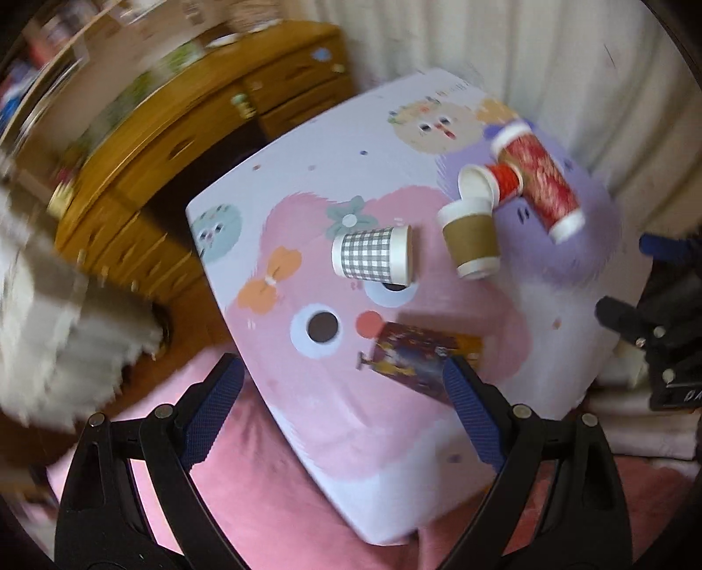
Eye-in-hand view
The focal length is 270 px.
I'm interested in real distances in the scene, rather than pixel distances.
**Distance, pixel (280, 379) to pixel (240, 436)?**
9.6 in

**What's the 3D distance pixel (155, 353) to pixel (219, 102)?**
45.0 in

**Let me know the depth of pixel (412, 275).**
13.5 in

**need distance pixel (412, 275) to pixel (398, 307)**
1.8 in

**Checking: how far is pixel (280, 379) from my camera right now?**
12.9 in

**Taking pixel (240, 436) as the reference, how far behind it is pixel (155, 353) in depth?**
24.3 in

**How much distance separates the camera from pixel (549, 413)?**
9.6 in

